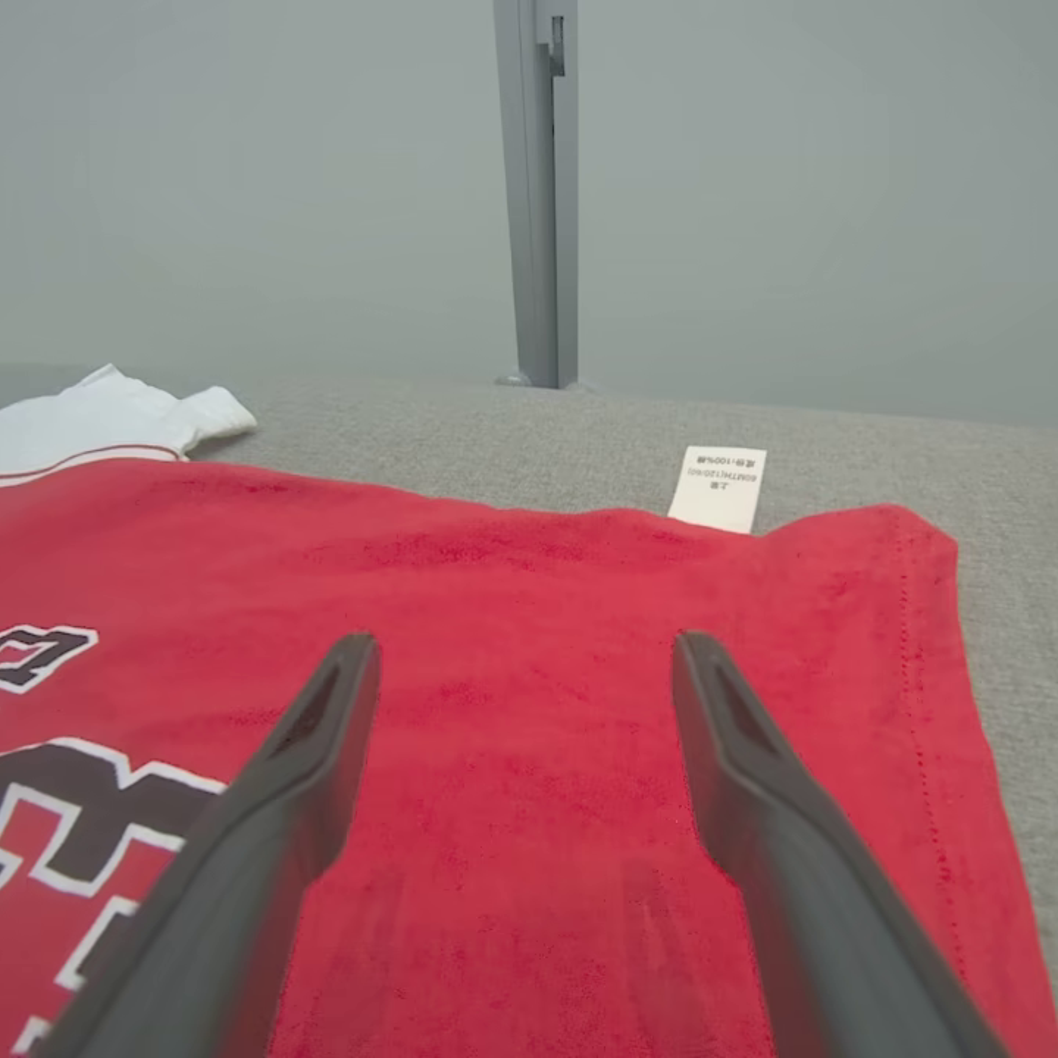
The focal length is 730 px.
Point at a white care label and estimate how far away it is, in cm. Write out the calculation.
Position in the image: (717, 494)
Endpoints: (681, 477), (758, 493)
Span in the image = sqrt((758 - 681)^2 + (493 - 477)^2) = 79 px
True span: about 2.4 cm
Depth = focal length * true span / span in the image = 730 * 2.4 / 79 = 22.2 cm
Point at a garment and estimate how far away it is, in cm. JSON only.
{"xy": [24, 641], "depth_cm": 19.5}
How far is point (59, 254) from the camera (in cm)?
74.9
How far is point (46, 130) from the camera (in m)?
0.67
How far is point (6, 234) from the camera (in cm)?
75.4
